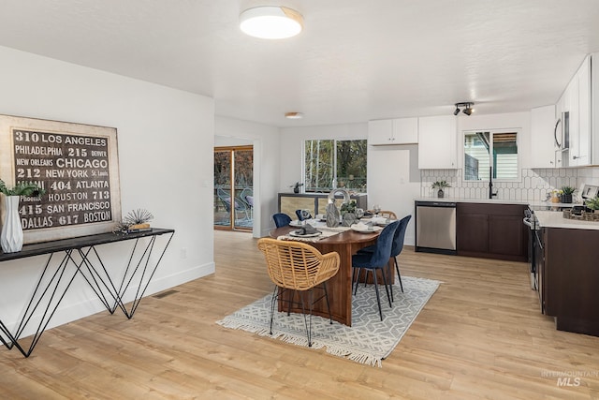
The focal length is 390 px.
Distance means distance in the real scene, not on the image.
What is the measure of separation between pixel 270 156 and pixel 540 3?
6151mm

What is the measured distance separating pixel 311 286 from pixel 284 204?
509 cm

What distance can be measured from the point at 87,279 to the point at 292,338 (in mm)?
2018

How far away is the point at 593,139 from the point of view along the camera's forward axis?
318cm

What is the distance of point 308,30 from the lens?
8.78ft

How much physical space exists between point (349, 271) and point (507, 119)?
4.54m

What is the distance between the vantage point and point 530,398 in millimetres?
2232

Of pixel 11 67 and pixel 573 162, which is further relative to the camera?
pixel 573 162

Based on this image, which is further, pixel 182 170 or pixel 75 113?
pixel 182 170

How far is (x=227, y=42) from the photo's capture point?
292cm

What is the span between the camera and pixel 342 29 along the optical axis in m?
2.66

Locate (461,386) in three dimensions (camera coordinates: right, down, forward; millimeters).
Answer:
(1003, 1150, 2379)

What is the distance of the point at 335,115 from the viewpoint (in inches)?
259

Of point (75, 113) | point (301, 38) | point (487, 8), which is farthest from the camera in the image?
point (75, 113)

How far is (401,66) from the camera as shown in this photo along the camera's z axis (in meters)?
3.54

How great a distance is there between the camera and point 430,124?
646 cm

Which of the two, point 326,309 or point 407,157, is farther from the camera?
point 407,157

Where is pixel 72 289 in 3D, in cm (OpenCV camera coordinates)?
(-206, 81, 349)

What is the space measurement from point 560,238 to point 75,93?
4.39m

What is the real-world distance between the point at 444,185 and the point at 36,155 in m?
5.85

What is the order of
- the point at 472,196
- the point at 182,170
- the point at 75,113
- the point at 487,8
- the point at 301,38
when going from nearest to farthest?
1. the point at 487,8
2. the point at 301,38
3. the point at 75,113
4. the point at 182,170
5. the point at 472,196

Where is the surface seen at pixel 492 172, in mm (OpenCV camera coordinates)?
(3202, -450, 6383)

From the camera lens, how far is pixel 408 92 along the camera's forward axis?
183 inches
